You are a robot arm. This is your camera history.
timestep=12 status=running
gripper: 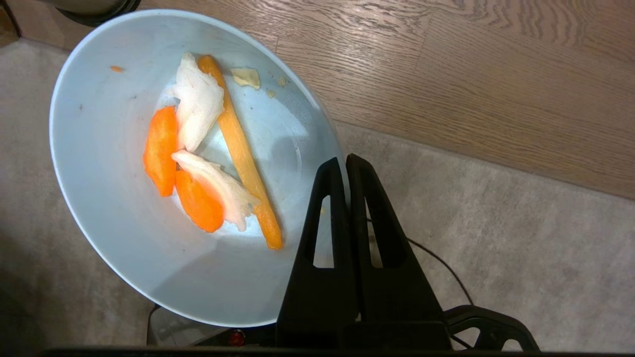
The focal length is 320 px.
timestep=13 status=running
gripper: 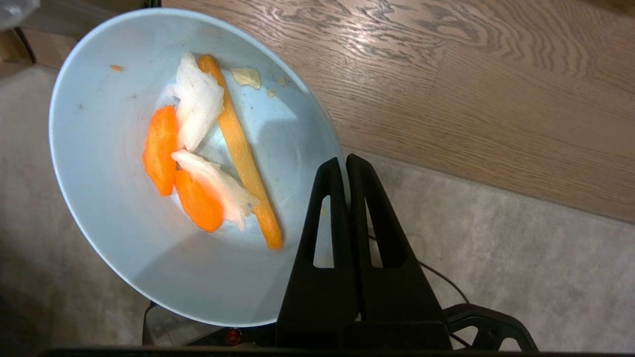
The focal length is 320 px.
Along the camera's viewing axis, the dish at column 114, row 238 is 140 mm out.
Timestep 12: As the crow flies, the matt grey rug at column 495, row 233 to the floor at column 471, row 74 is 387 mm.
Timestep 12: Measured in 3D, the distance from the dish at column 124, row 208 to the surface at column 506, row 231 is 853 mm.
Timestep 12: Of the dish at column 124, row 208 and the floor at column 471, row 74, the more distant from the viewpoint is the floor.
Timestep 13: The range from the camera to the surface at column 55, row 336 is 912 mm.
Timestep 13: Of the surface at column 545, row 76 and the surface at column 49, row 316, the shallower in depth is the surface at column 545, row 76.
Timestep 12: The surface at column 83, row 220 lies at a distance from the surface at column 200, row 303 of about 58 mm.
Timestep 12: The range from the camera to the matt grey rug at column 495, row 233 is 787 mm.
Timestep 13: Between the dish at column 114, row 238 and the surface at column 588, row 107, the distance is 904 mm.
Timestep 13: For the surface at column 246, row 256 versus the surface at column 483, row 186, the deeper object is the surface at column 483, row 186.
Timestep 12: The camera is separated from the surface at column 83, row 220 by 130 mm.
